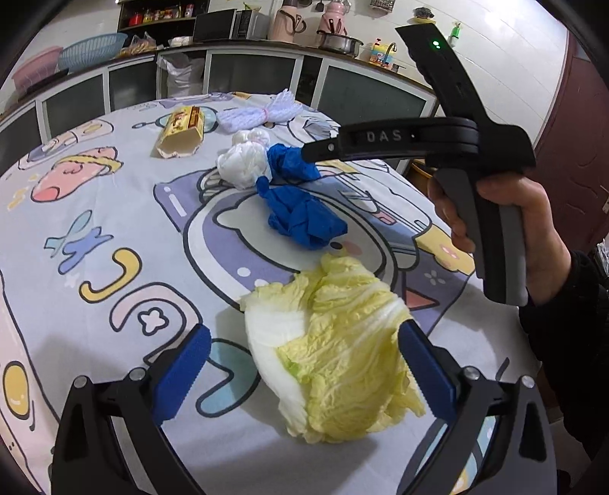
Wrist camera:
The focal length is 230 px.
the point at <134, 247> observed depth: 0.142m
viewer distance to the cabbage leaf at <335, 358>: 0.109m
the table at <114, 213> camera distance: 0.158m
more distant of the point at <118, 237> / the point at <341, 200>: The point at <341, 200>
